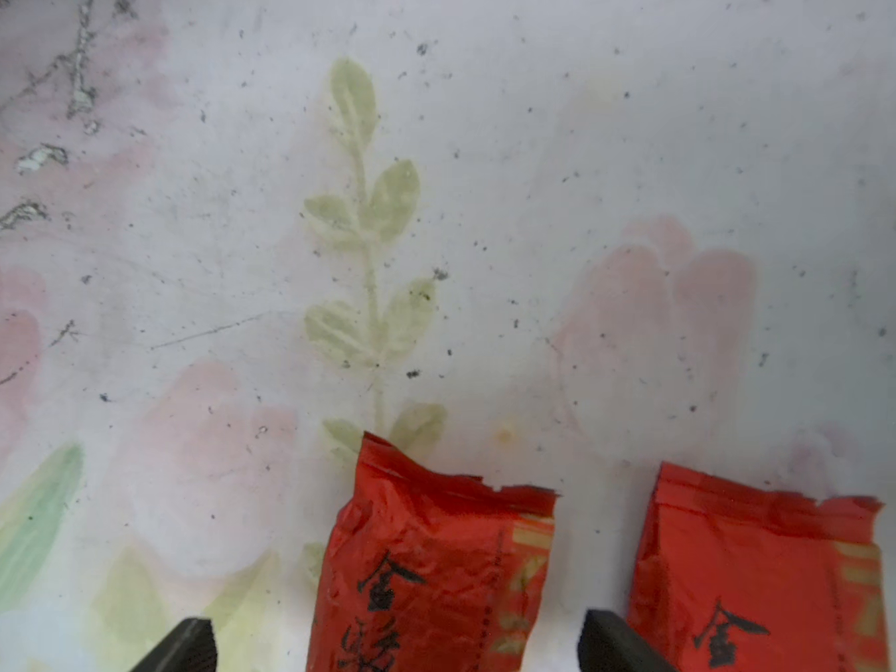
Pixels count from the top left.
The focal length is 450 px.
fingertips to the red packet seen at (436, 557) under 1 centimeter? No
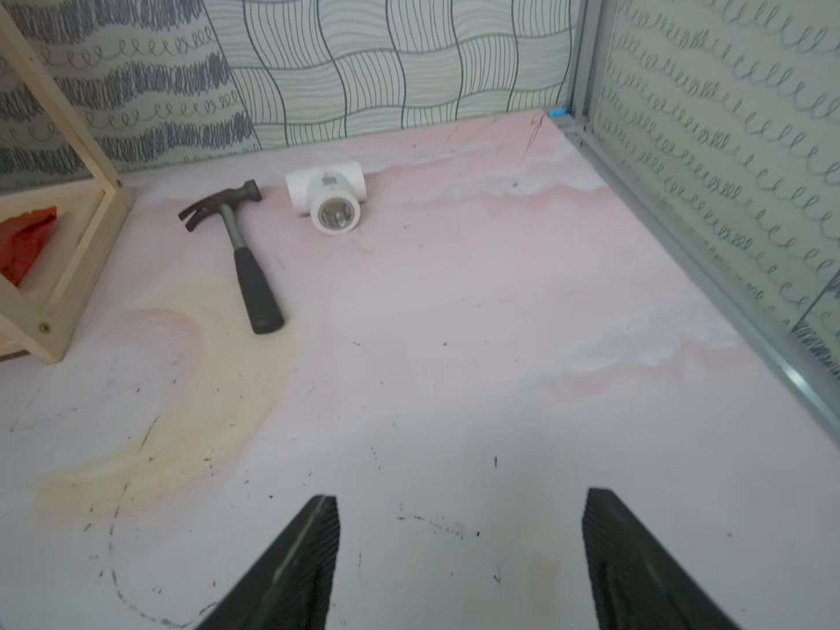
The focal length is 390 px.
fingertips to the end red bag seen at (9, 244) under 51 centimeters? Yes
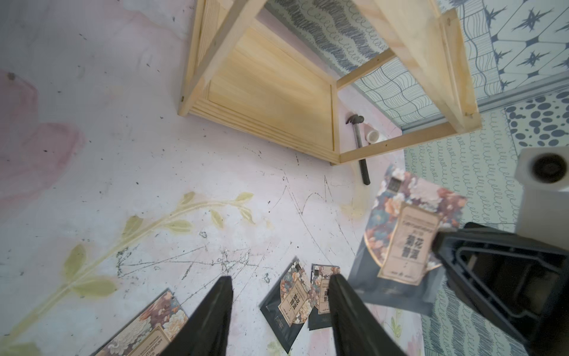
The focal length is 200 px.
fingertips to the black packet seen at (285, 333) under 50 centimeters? Yes
